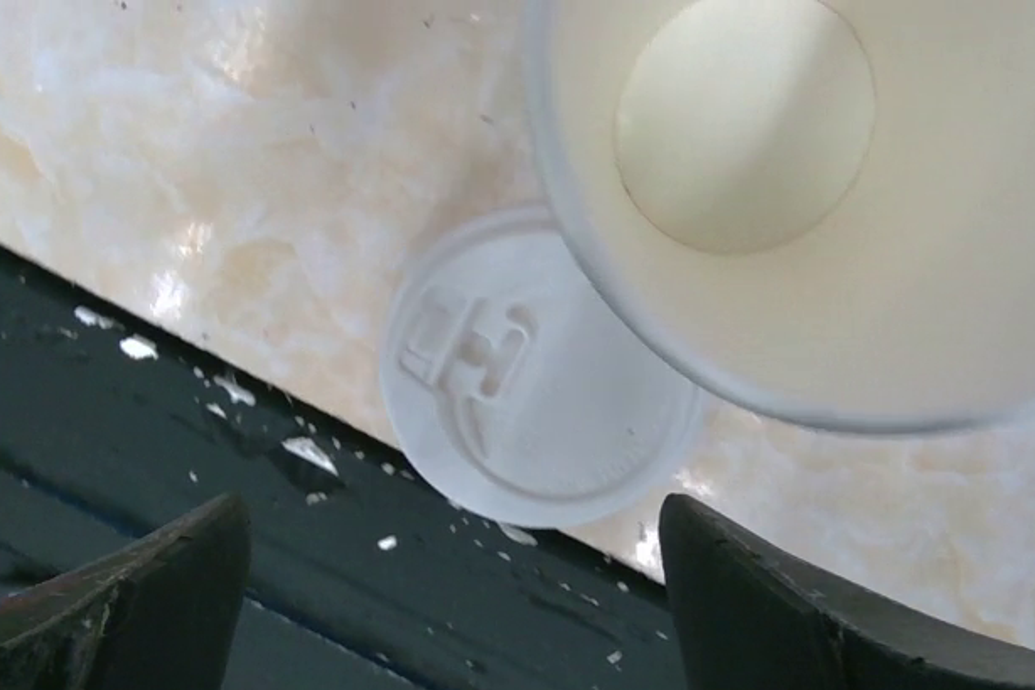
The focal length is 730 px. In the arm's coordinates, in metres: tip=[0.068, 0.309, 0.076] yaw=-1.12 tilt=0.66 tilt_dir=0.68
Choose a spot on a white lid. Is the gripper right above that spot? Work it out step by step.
White lid: pixel (545, 417)
Going straight down, the gripper lands at: (495, 432)
Gap right in the image: about 0.014 m
Gap up in the image: about 0.004 m
Image right, in the arm's axes = (cos(yaw), sin(yaw)) = (cos(-1.12), sin(-1.12)) = (0.436, -0.900)
Image up, in the arm's axes = (-sin(yaw), cos(yaw)) = (0.900, 0.436)
Move = gap right * image right + gap up * image up = 0.014 * (0.436, -0.900) + 0.004 * (0.900, 0.436) = (0.010, -0.011) m
New position = tip + move = (0.068, 0.309) + (0.010, -0.011) = (0.078, 0.298) m
Distance to move = sqrt(0.010^2 + (-0.011)^2) = 0.015 m
Lined up (within 0.02 m)? 0.015 < 0.02, so yes
